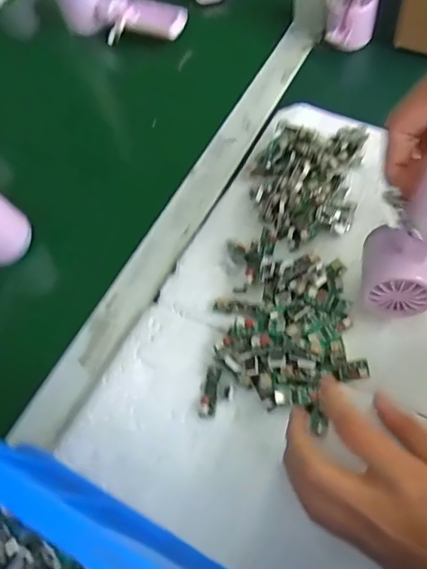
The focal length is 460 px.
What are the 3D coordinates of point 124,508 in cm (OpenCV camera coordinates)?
(-5.8, 15.2, 30.6)

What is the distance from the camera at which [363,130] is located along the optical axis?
0.441 metres

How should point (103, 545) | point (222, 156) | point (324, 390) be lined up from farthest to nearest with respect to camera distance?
point (222, 156)
point (324, 390)
point (103, 545)

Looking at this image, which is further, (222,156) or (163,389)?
(222,156)

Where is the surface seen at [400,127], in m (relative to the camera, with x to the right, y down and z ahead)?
(0.118, -0.096, 0.280)

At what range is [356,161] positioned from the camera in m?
0.450

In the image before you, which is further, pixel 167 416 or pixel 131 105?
pixel 131 105

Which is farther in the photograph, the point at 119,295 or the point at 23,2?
the point at 23,2

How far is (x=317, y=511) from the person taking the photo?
0.830 ft

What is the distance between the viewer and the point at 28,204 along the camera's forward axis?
845 millimetres

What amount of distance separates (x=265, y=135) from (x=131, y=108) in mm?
403

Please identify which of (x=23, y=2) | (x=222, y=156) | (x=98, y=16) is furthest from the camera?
(x=23, y=2)

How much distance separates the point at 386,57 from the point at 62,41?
0.488 meters

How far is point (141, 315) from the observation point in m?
0.398

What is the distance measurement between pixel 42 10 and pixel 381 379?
0.724 meters

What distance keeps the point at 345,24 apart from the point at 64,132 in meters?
0.493

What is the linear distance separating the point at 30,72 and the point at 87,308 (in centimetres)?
38.2

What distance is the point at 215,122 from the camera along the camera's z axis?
0.757 meters

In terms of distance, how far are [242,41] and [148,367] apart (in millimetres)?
500

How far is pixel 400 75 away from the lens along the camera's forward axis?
0.562 metres

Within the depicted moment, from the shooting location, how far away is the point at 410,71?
0.553m

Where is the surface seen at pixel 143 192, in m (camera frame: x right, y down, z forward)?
(-0.117, -0.158, 0.861)

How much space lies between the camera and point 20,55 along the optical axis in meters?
0.767
